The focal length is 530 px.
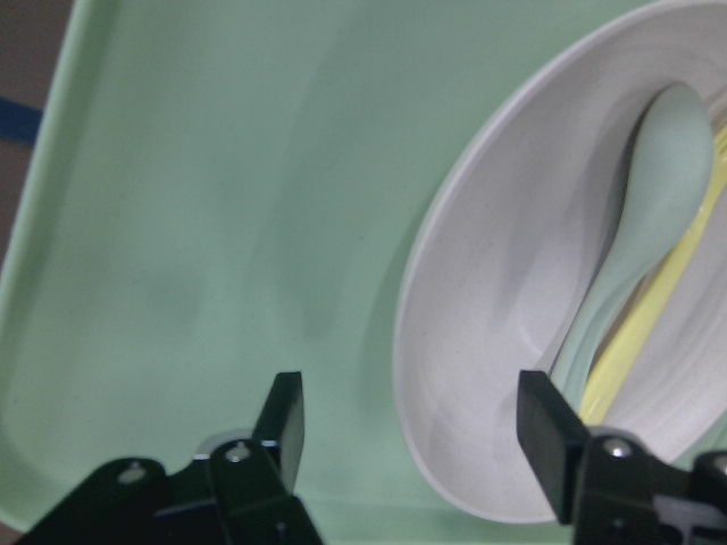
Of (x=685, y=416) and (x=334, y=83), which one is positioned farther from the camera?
(x=685, y=416)

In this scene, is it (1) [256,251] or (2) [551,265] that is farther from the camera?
(2) [551,265]

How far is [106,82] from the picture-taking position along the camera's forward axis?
128 mm

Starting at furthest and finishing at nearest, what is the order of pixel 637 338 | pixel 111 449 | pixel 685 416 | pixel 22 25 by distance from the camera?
pixel 685 416, pixel 637 338, pixel 111 449, pixel 22 25

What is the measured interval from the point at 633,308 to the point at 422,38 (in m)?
0.139

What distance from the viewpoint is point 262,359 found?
171 millimetres

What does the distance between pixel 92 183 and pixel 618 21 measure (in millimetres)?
153

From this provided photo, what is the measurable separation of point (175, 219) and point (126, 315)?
0.102 feet

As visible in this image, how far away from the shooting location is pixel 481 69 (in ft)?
0.528

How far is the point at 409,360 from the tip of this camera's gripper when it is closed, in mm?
25

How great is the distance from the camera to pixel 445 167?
16.9 centimetres

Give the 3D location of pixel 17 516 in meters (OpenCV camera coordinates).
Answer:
(-0.060, 0.041, 0.089)

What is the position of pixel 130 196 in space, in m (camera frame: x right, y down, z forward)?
(-0.064, -0.019, 0.139)

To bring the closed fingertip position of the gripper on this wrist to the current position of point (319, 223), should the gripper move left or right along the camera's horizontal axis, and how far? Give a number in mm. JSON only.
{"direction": "left", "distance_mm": 28}

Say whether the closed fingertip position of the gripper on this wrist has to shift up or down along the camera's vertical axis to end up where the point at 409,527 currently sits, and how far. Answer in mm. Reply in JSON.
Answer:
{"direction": "down", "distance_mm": 70}

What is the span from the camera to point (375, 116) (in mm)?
155

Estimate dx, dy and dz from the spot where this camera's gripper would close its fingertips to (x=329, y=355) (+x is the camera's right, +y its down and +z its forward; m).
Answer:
(-0.026, -0.010, 0.021)

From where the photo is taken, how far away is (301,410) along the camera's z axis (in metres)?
0.143

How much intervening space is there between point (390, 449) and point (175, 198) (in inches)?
4.92

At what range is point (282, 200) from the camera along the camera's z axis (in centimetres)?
15.5

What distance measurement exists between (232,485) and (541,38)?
0.150 metres

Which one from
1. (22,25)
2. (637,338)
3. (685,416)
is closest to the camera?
(22,25)

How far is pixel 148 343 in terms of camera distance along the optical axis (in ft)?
0.511

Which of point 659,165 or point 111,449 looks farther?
point 659,165

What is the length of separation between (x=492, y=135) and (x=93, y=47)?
0.357 ft

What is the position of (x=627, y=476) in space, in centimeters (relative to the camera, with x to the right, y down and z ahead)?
(4.8, 3.9, 10.0)

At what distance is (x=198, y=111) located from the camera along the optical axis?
5.43 inches
